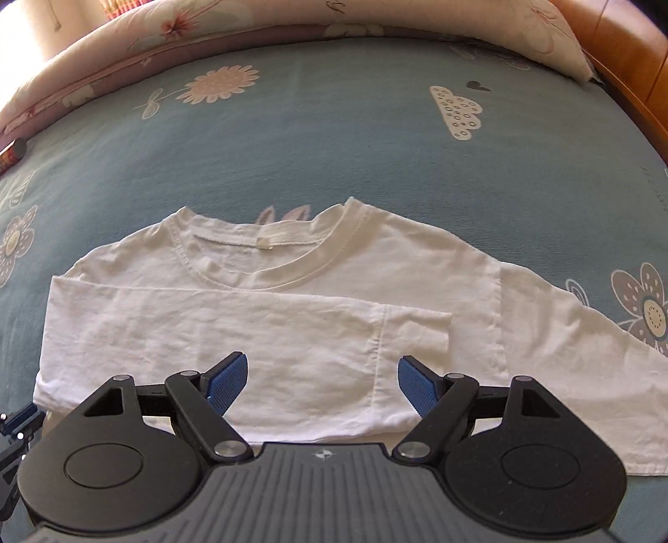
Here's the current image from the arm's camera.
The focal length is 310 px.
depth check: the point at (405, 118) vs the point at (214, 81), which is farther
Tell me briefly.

The point at (214, 81) lies farther out.

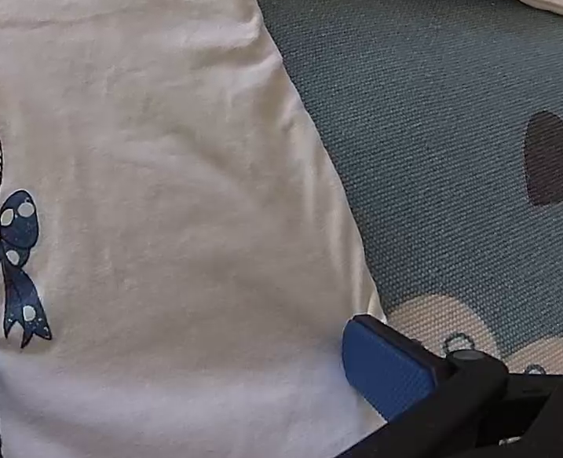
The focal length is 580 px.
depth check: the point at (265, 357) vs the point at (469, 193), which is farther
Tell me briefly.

The point at (469, 193) lies farther out.

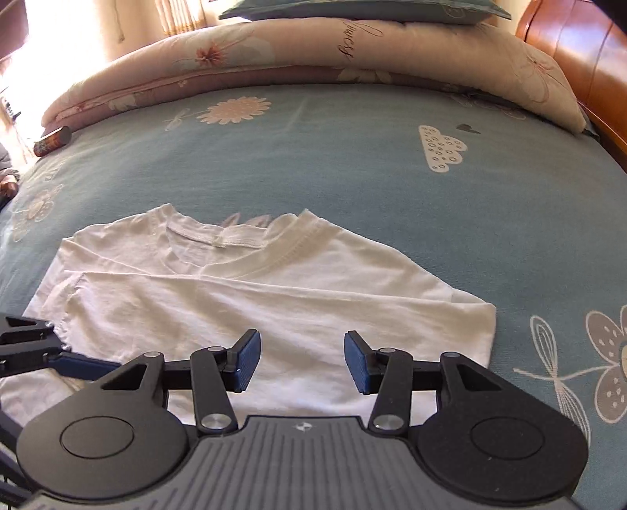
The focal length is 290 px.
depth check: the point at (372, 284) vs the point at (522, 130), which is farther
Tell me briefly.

The point at (522, 130) lies farther out.

